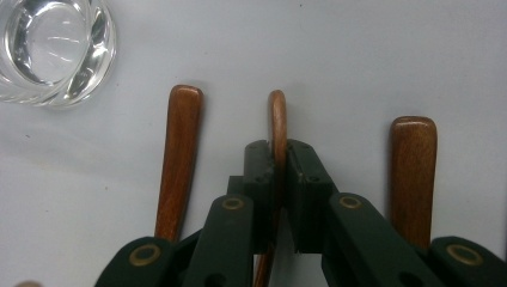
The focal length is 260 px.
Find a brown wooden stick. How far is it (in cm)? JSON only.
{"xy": [185, 99], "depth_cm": 11.3}
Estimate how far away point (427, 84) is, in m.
0.10
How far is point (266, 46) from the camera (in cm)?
11.5
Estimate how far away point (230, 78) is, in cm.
11.7
